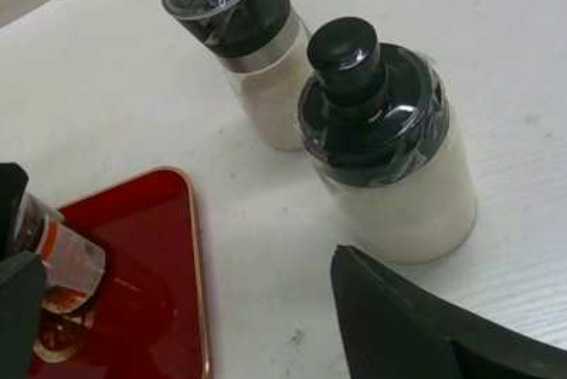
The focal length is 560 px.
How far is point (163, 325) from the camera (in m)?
0.34
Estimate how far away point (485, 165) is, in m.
0.30
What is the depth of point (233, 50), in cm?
28.7
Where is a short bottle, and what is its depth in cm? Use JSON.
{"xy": [380, 134], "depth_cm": 20.8}
